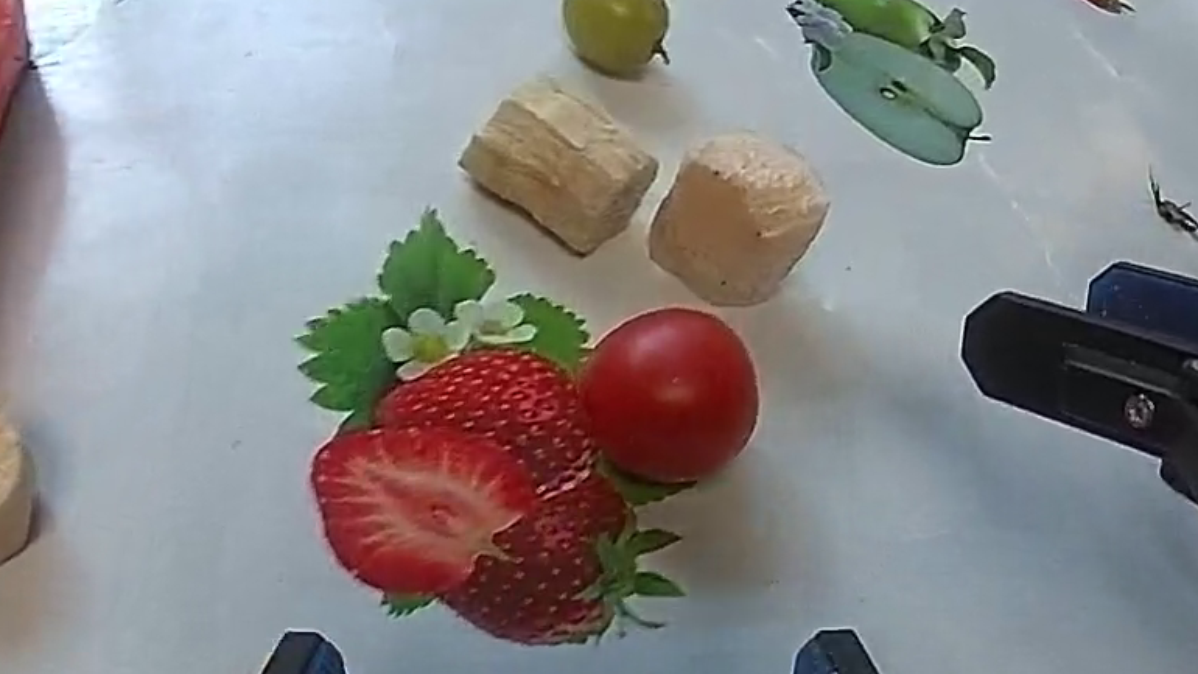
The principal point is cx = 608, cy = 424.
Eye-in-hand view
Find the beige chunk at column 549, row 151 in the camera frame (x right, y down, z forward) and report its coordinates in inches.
(-0.1, -2.0, 7.6)
